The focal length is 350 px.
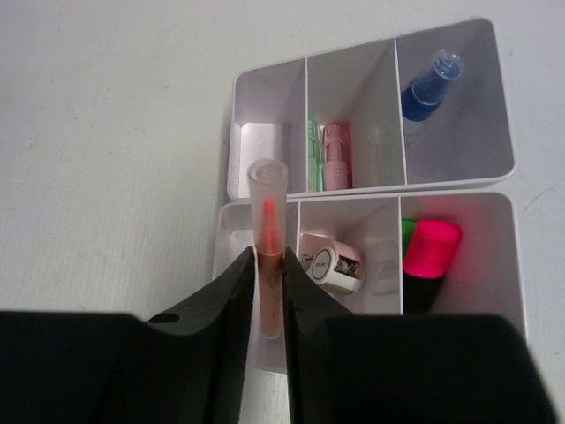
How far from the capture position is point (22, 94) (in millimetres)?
298

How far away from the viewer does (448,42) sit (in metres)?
0.200

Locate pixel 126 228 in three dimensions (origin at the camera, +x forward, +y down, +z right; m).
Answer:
(0.279, 0.009, -0.127)

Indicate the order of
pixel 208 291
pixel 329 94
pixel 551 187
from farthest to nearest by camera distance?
pixel 551 187 > pixel 329 94 > pixel 208 291

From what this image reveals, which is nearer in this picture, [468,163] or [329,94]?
[468,163]

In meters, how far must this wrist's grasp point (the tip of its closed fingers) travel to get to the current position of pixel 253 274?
0.014

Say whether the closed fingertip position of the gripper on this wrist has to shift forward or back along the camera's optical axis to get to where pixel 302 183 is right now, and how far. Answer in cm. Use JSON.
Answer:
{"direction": "forward", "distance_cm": 6.2}

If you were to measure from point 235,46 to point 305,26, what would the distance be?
0.073m

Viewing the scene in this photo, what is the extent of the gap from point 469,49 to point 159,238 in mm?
251

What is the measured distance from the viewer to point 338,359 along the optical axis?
31 mm

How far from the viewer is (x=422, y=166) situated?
9.40 inches

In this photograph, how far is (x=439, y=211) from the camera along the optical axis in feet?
0.641

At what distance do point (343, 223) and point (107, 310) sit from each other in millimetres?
191

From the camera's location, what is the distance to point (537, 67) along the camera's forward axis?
347 millimetres

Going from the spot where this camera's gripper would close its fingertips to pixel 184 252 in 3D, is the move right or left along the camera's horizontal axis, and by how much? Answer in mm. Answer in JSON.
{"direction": "left", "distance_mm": 73}

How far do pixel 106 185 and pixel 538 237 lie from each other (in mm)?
379

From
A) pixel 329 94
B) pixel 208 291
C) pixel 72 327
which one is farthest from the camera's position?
pixel 329 94

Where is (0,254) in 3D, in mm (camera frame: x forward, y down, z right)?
(267, 29, -220)

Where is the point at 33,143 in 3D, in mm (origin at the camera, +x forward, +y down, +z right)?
(289, -62, -211)

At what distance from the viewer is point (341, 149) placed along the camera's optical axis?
29.4cm

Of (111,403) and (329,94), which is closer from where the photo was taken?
(111,403)

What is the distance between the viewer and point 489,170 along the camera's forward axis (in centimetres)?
18.1

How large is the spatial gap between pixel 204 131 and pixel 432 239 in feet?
0.680

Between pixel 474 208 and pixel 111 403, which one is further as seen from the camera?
pixel 474 208

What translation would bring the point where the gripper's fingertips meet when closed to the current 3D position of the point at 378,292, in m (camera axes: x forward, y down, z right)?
(0.049, 0.027, 0.061)

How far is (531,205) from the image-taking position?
0.312 meters

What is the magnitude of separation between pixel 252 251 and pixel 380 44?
156 millimetres
